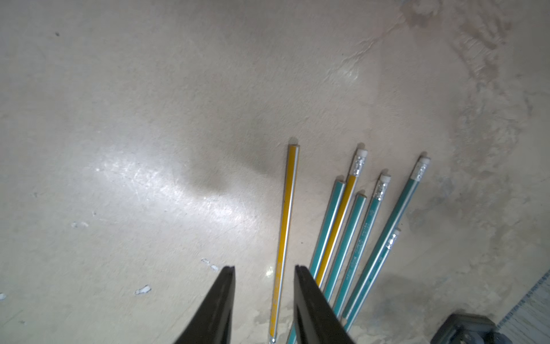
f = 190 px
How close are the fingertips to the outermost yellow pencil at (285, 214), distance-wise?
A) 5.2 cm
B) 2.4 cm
A) 5.2 cm

